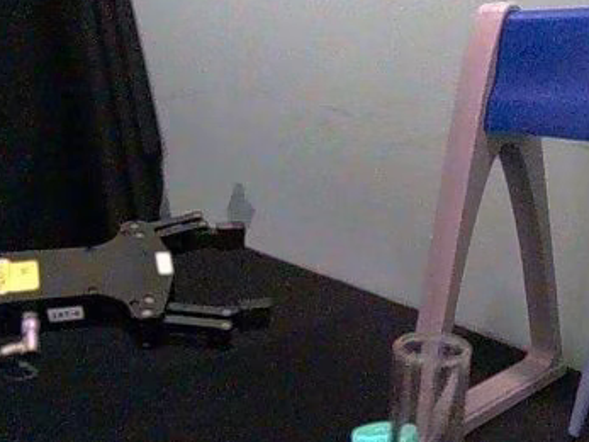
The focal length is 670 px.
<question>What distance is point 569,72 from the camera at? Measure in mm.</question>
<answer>344 millimetres</answer>
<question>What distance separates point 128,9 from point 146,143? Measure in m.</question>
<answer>0.183 metres</answer>
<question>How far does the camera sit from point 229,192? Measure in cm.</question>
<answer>91.1 centimetres</answer>
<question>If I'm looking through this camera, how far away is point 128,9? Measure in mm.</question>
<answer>994 millimetres</answer>
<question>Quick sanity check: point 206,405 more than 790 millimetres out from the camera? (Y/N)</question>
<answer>N</answer>
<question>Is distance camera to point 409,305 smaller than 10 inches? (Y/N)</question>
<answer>N</answer>
